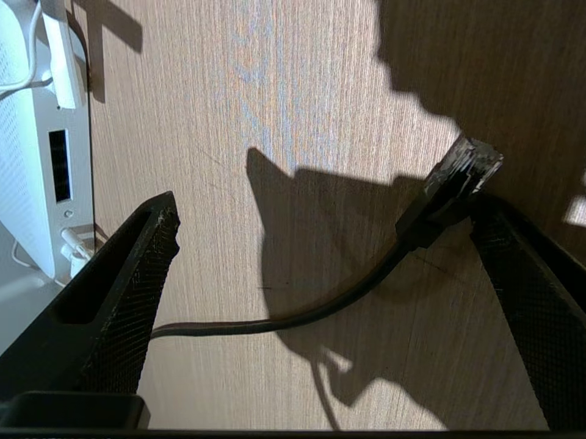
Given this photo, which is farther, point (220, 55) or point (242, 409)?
point (242, 409)

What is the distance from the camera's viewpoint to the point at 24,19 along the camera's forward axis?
207 mm

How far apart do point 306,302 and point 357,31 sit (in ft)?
0.387

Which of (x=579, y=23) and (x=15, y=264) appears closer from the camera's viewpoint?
(x=579, y=23)

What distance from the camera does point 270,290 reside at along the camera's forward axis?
203 mm

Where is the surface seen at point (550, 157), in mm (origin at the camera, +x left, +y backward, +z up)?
(-71, -110, 17)

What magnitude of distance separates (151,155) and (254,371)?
0.463ft

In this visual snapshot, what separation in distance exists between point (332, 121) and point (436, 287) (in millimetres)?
72

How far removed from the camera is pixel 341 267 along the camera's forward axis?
169 mm

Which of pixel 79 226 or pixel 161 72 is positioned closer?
pixel 161 72

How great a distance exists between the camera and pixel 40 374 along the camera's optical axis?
0.206 feet

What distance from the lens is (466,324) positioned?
0.143 m

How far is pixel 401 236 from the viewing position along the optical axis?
13.3 centimetres

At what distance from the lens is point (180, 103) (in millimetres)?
196

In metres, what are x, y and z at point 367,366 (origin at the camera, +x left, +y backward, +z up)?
(-0.034, -0.179, -0.067)

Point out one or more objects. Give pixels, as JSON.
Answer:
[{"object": "ethernet cable", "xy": [453, 183]}]

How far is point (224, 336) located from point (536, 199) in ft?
0.628

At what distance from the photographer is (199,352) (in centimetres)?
27.5
